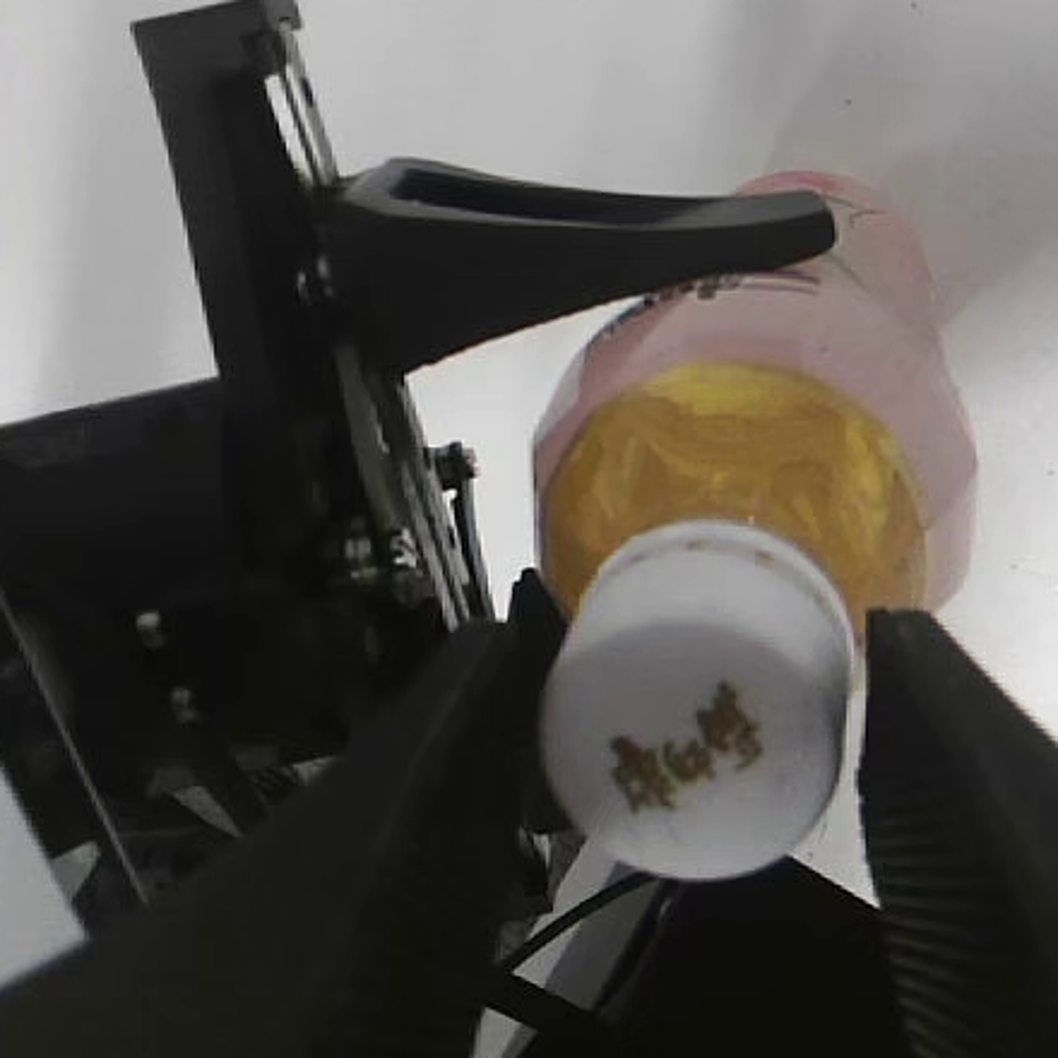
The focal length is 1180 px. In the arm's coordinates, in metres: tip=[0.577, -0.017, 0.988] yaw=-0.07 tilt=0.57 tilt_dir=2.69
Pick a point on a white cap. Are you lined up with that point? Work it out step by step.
White cap: pixel (700, 684)
Going straight down, the gripper lands at: (691, 701)
Gap right in the image ≈ 0.005 m
Gap up in the image ≈ 0.005 m
Image right, in the arm's axes = (cos(yaw), sin(yaw)) = (cos(-0.07), sin(-0.07)) = (0.998, -0.070)
Image up, in the arm's axes = (-sin(yaw), cos(yaw)) = (0.070, 0.998)
Move = gap right * image right + gap up * image up = 0.005 * (0.998, -0.070) + 0.005 * (0.070, 0.998) = (0.005, 0.005) m
New position = tip + move = (0.577, -0.017) + (0.005, 0.005) = (0.582, -0.012) m
Length of the move = sqrt(0.005^2 + 0.005^2) = 0.007 m
Lined up (within 0.02 m)? 0.007 < 0.02, so yes
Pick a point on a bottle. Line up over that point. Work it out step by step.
Bottle: pixel (753, 460)
Going straight down, the gripper lands at: (691, 701)
Gap right in the image ≈ -0.011 m (measured parallel to the ground, though from here the point appears right of the landing spot)
Gap up in the image ≈ 0.017 m
Image right, in the arm's axes = (cos(yaw), sin(yaw)) = (cos(-0.07), sin(-0.07)) = (0.998, -0.070)
Image up, in the arm's axes = (-sin(yaw), cos(yaw)) = (0.070, 0.998)
Move = gap right * image right + gap up * image up = -0.011 * (0.998, -0.070) + 0.017 * (0.070, 0.998) = (-0.010, 0.018) m
New position = tip + move = (0.577, -0.017) + (-0.010, 0.018) = (0.567, 0.001) m
Length of the move = sqrt((-0.010)^2 + 0.018^2) = 0.021 m
Already lined up (within 0.02 m)? 0.021 >= 0.02, so no
